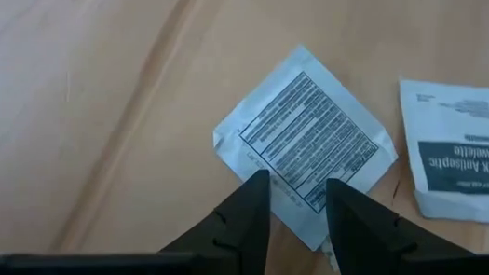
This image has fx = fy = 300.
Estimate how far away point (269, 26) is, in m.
0.123
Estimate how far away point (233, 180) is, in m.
0.107
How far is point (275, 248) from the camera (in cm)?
10.3
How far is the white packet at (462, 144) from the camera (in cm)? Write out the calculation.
Real size ≈ 5.5 cm
Opposite edges: (454, 86), (474, 220)
Apparent size = √((474 − 454)² + (220 − 86)²) = 135 px
Distance = focal length × real size / apparent size = 300 × 5.5 / 135 = 12.2 cm
